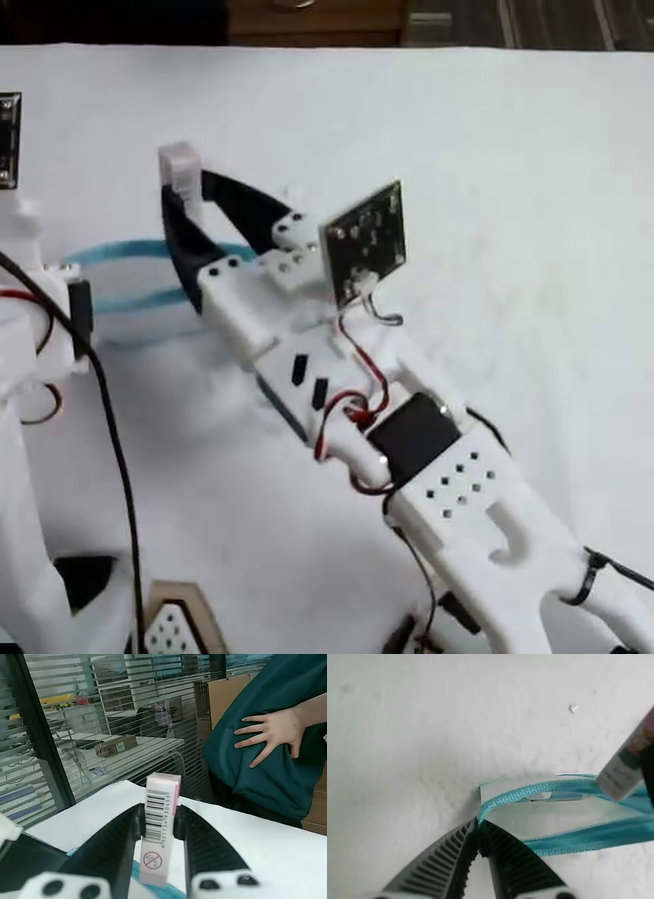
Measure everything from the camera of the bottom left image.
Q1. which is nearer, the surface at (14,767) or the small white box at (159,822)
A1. small white box at (159,822)

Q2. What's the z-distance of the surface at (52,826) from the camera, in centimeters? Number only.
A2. 60.8

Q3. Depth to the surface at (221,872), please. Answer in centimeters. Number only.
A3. 8.0

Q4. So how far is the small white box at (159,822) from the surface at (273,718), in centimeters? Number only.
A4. 53.7

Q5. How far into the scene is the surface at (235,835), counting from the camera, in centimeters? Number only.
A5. 45.4

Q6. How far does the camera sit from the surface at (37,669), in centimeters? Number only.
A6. 61.4

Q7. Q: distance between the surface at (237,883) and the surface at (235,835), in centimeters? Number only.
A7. 40.7

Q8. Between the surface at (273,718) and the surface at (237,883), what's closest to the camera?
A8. surface at (237,883)

